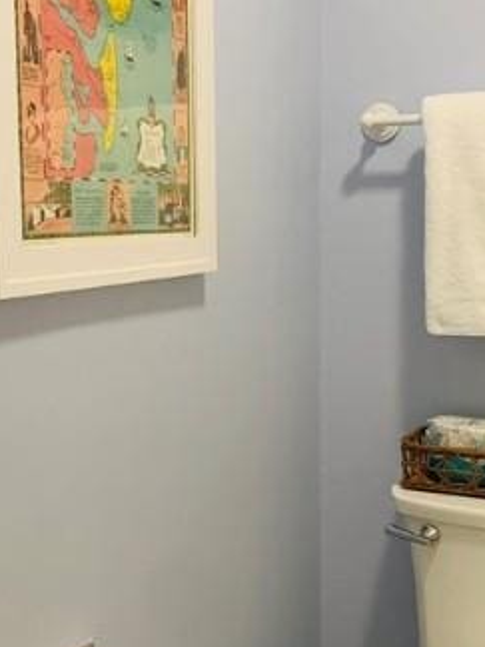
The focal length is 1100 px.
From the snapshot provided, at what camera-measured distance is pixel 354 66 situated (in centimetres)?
210

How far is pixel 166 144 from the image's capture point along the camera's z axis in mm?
1511

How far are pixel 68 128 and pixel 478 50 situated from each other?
3.27 ft

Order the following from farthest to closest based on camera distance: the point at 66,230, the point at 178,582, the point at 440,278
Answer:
the point at 440,278, the point at 178,582, the point at 66,230

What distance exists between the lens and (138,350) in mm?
1497

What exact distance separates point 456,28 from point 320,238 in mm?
467

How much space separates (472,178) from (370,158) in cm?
28

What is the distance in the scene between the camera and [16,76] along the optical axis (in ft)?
3.89

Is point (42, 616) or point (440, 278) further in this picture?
point (440, 278)

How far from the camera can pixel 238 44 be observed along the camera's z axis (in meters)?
1.77

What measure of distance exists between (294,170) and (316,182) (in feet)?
0.39

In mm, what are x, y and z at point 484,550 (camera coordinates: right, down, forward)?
(411, 385, 1863)

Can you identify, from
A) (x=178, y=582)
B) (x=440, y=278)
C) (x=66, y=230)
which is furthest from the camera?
(x=440, y=278)

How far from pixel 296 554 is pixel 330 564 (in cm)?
15

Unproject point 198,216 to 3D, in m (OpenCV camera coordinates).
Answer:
(-0.06, -0.15, 1.60)

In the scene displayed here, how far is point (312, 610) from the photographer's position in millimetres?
2191

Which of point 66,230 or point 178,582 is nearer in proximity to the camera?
point 66,230

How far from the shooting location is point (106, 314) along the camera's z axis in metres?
1.41

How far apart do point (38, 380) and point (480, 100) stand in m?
0.98

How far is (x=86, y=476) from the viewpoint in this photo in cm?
138

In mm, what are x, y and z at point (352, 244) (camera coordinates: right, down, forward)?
(214, -153, 2133)

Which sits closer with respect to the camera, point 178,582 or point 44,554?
point 44,554

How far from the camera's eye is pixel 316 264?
2.15 m
